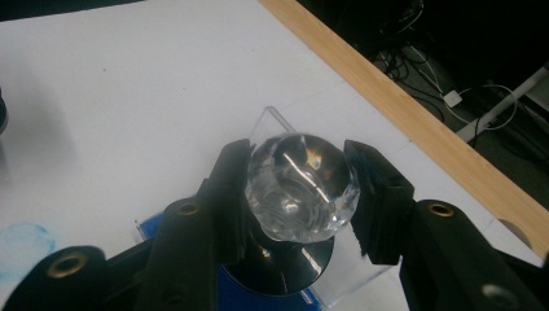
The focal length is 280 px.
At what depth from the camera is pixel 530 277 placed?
0.197 ft

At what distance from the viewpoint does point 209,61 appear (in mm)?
368

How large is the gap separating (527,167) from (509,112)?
29.2cm

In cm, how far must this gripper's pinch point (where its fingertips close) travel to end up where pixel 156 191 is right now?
18.7

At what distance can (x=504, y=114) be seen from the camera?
4.539 feet

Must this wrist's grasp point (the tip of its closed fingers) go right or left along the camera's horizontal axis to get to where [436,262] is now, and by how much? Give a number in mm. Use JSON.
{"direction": "right", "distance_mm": 25}

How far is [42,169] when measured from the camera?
24.9 centimetres

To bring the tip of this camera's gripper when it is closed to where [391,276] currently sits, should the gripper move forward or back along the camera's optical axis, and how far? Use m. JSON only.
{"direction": "forward", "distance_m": 0.138}

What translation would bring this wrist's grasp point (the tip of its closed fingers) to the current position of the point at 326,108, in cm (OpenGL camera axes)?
(5.8, 6.6, -24.5)

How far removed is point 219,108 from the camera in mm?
326

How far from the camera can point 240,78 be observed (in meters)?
0.360

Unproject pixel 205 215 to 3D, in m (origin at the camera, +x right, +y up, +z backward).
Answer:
(-0.017, -0.015, -0.069)

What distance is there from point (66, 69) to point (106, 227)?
0.671 feet

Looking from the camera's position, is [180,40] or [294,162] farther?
[180,40]

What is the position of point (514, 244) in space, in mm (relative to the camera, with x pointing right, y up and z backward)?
(251, -93, -292)

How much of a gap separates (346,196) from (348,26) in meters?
1.644

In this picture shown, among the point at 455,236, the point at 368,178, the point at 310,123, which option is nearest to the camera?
the point at 455,236

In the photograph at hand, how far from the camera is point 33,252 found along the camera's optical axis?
212mm

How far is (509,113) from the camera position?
136.5cm

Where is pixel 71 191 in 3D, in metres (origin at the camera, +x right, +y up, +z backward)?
(-0.176, -0.031, -0.243)

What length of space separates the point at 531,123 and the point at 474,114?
0.990 feet

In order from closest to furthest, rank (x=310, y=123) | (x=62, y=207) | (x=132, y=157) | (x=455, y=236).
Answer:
(x=455, y=236)
(x=62, y=207)
(x=132, y=157)
(x=310, y=123)

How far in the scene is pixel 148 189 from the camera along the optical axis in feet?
0.839

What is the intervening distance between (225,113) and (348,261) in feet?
0.660

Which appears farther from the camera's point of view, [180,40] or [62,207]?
[180,40]

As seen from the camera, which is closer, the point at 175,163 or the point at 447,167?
the point at 175,163

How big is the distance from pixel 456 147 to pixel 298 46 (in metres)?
0.266
